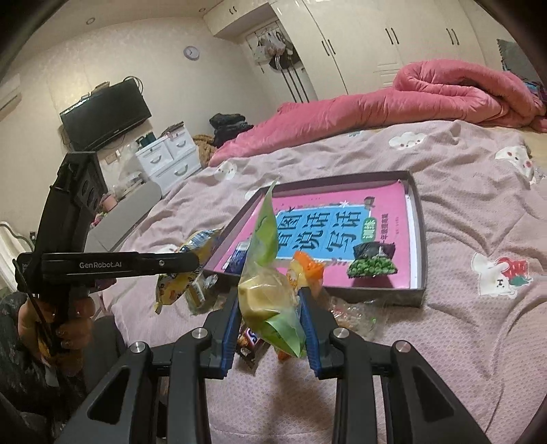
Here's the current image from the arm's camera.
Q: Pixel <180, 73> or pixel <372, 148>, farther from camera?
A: Pixel <180, 73>.
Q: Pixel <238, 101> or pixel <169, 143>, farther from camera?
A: Pixel <238, 101>.
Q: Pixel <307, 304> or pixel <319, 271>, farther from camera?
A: Pixel <319, 271>.
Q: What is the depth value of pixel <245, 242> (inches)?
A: Roughly 12.4 inches.
